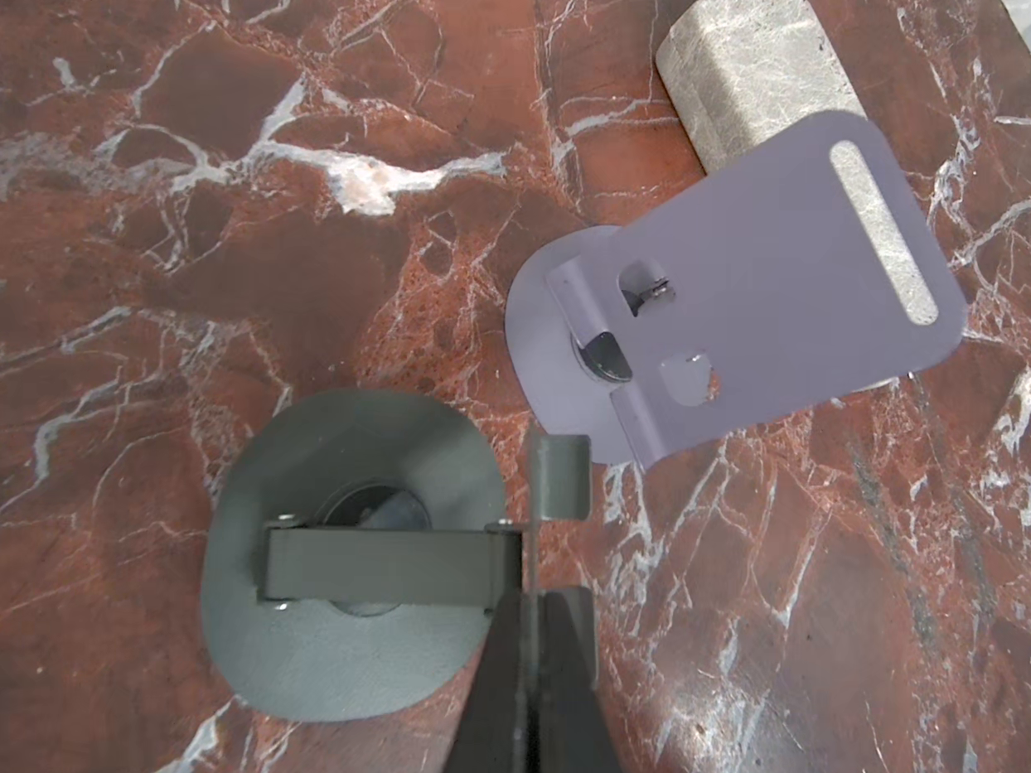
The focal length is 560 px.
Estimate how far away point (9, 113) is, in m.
0.162
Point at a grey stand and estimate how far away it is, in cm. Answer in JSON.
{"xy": [296, 637], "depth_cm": 14.5}
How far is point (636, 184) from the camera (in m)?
0.234
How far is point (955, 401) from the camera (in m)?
0.271
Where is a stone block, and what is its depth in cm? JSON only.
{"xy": [753, 61], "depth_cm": 22.4}
